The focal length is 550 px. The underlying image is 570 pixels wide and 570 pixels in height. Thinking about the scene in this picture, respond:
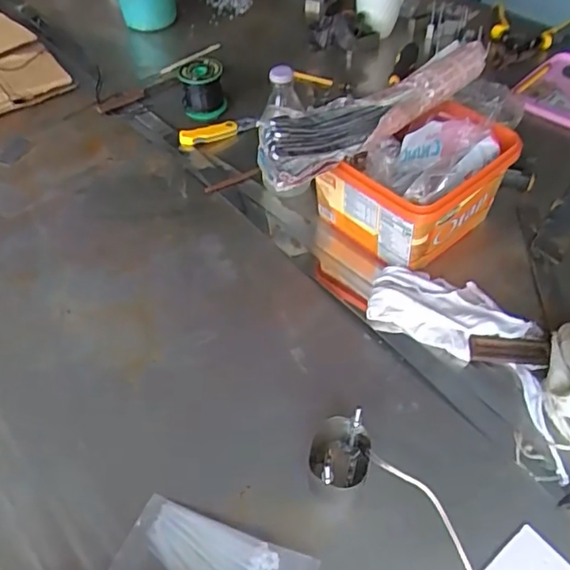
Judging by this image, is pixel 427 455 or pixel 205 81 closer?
pixel 427 455

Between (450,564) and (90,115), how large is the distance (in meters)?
0.88

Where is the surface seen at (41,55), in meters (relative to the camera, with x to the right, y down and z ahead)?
(-0.473, -0.447, 1.072)

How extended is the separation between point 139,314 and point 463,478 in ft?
1.29

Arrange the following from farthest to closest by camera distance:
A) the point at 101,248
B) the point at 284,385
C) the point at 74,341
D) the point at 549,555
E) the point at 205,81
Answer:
the point at 205,81, the point at 101,248, the point at 74,341, the point at 284,385, the point at 549,555

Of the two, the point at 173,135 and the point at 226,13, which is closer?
the point at 173,135

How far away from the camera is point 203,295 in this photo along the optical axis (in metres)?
0.66

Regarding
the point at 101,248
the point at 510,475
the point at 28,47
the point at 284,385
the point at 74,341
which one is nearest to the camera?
the point at 510,475

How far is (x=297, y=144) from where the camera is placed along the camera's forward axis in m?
0.59

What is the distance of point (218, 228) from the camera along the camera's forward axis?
2.421 ft

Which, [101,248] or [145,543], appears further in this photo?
[101,248]

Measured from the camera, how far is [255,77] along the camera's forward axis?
101.9 centimetres

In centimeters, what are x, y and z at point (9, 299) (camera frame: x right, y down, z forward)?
(-34.9, 1.9, 70.1)

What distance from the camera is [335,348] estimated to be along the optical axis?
606 millimetres

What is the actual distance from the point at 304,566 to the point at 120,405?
257mm

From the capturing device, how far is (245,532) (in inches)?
19.17

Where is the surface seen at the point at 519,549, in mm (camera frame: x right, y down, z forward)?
(196, 221, 462)

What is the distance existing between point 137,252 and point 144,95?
0.42 meters

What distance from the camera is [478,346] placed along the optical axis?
0.58 m

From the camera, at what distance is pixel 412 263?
2.071ft

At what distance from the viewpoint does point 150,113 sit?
3.148ft

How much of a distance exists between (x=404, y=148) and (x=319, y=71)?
0.44 m

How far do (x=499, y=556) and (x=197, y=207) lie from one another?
0.55m
